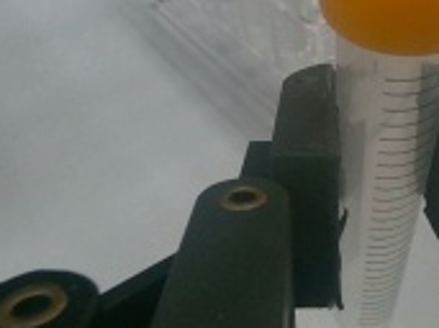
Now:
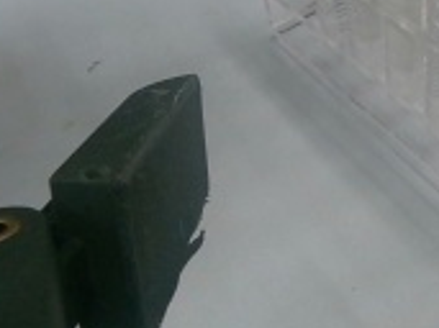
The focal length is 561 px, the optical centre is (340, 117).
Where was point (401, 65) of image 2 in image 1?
[252, 18]
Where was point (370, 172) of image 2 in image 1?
[232, 116]
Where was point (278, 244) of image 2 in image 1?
[144, 176]
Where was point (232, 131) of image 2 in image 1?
[109, 86]
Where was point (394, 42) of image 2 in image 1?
out of view
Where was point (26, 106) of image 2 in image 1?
out of view
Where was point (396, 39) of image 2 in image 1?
out of view
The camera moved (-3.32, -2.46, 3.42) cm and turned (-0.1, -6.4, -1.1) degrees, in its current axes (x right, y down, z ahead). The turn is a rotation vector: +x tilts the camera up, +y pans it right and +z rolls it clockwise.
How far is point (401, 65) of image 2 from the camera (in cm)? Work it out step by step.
Same point in image 1: (252, 18)
Lens distortion: small
Without the rotation = (252, 18) rotated by (0.1, 6.4, 1.1) degrees = (317, 17)
Disparity in x = 317 − 401 = -84 px
Pixels from centre = 317 − 340 = -23 px
Depth = (focal length × move right − pixels from centre × move ahead) ÷ disparity = (561 × (-3.32) − (-23) × 3.42) ÷ (-84) = (-1862.52 − (-78.66)) ÷ (-84) = -1783.86 ÷ (-84) = 21.2 cm
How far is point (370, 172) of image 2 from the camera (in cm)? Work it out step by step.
Same point in image 1: (232, 116)
Lens distortion: small
Without the rotation = (232, 116) rotated by (0.1, 6.4, 1.1) degrees = (296, 114)
Disparity in x = 296 − 370 = -74 px
Pixels from centre = 296 − 340 = -44 px
Depth = (focal length × move right − pixels from centre × move ahead) ÷ disparity = (561 × (-3.32) − (-44) × 3.42) ÷ (-74) = (-1862.52 − (-150.48)) ÷ (-74) = -1712.04 ÷ (-74) = 23.1 cm
